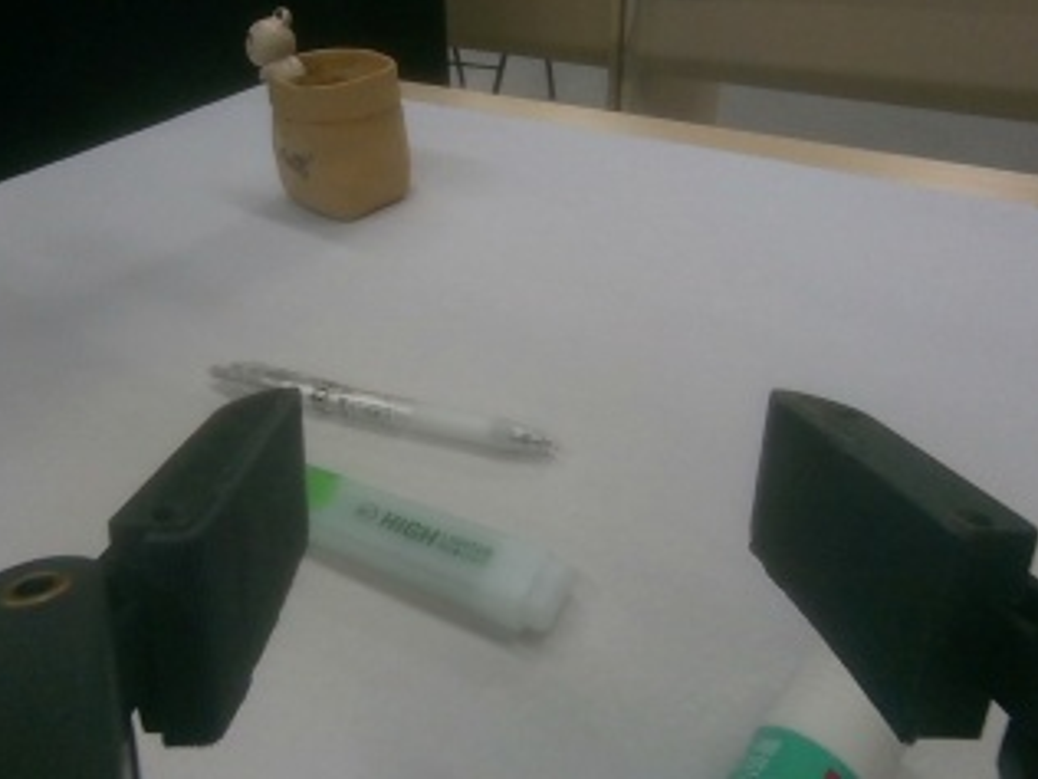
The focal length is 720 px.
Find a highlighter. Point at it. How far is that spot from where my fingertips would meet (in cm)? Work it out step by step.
Where the fingertips would meet: at (521, 440), depth: about 11.2 cm
Highlighter: at (464, 563), depth: about 20.2 cm
Forward = object depth - fingertip depth = 20.2 - 11.2 = 9.0 cm
Right of the fingertips: about -0.9 cm
Down from the fingertips: about 4.2 cm
Straight-line distance = sqrt(forward^2 + right^2 + down^2) = sqrt(9.0^2 + (-0.9)^2 + 4.2^2) = 10.0 cm
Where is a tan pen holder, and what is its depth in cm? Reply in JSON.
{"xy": [336, 110], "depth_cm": 37.4}
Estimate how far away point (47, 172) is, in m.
0.506
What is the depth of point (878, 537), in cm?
7.4
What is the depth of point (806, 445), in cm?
8.7
